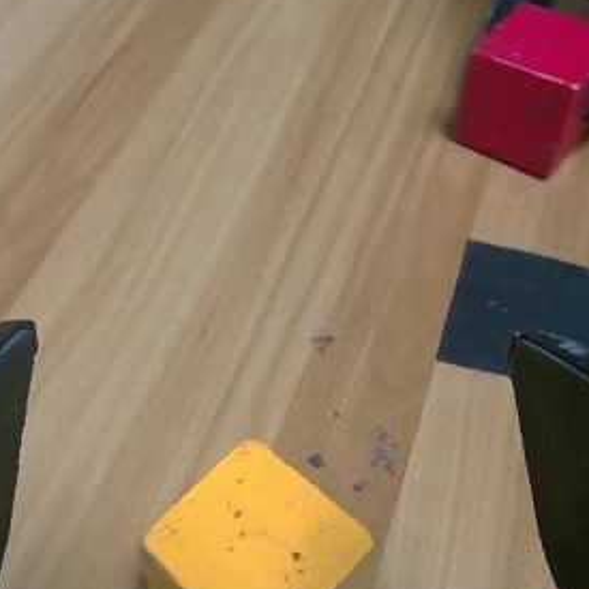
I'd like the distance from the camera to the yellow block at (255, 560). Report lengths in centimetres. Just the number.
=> 18.3
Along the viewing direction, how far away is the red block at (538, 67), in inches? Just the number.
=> 11.4
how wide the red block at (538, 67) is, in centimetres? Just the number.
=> 4.3
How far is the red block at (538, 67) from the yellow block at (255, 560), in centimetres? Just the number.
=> 20.3
